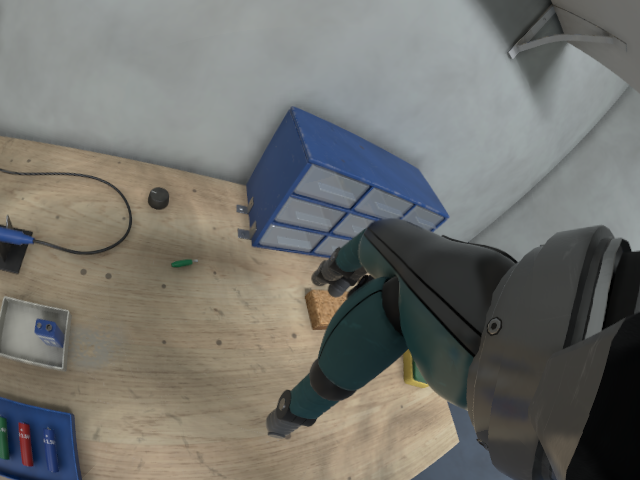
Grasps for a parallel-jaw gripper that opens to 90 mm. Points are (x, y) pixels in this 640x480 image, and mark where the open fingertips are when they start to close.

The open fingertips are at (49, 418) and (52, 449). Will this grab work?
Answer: No

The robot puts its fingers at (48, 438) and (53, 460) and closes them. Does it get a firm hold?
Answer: No

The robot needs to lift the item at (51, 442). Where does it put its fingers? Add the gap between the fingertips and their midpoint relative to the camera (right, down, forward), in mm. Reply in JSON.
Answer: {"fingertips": [[39, 447], [66, 451]], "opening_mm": 36, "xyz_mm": [-278, 218, 119]}

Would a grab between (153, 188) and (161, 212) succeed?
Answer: Yes

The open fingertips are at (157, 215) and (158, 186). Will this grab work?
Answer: Yes

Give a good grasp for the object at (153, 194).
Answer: [[142, 197], [174, 203]]

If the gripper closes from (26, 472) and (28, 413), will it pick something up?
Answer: Yes

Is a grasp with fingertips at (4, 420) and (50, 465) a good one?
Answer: No

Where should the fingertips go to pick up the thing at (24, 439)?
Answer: [[15, 440], [41, 447]]

